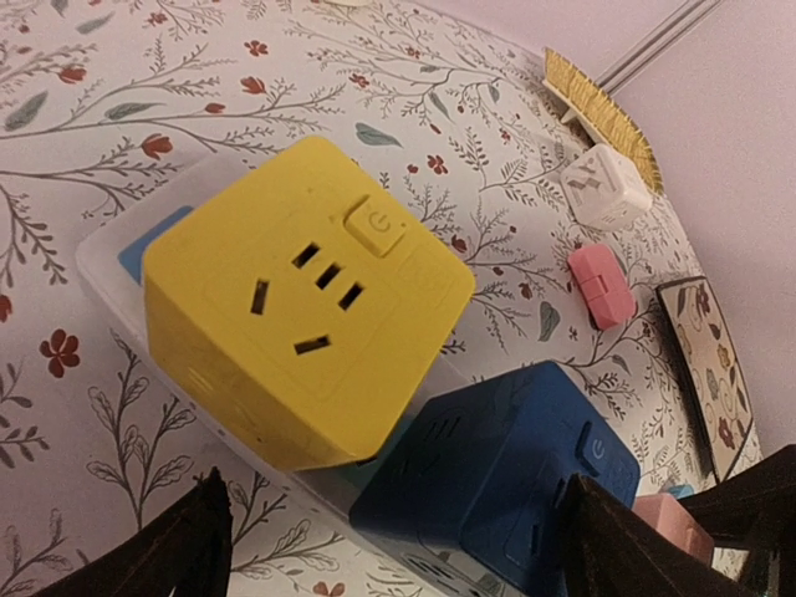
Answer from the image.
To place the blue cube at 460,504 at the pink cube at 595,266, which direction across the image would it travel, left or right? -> right
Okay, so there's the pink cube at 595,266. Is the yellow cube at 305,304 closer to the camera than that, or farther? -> closer
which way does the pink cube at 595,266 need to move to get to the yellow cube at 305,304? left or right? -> left
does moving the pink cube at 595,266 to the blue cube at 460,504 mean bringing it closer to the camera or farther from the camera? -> closer
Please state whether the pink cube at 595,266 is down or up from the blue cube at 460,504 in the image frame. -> up
